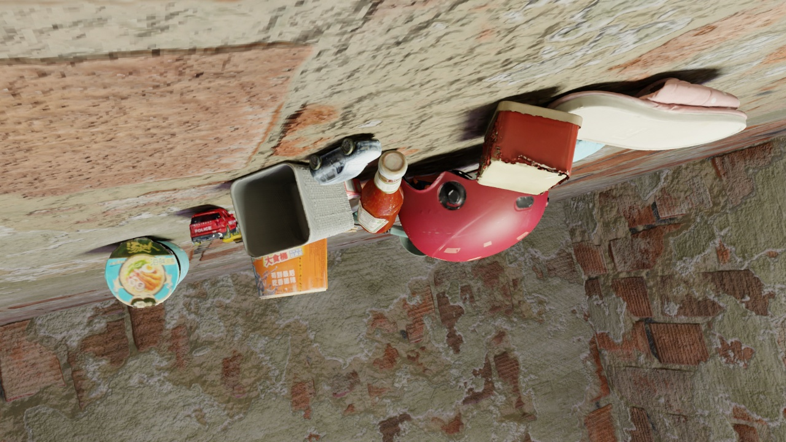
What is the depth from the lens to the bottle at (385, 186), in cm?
75.3
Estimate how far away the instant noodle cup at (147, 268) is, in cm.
92.6
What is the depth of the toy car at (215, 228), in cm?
77.5
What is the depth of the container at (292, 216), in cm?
65.3
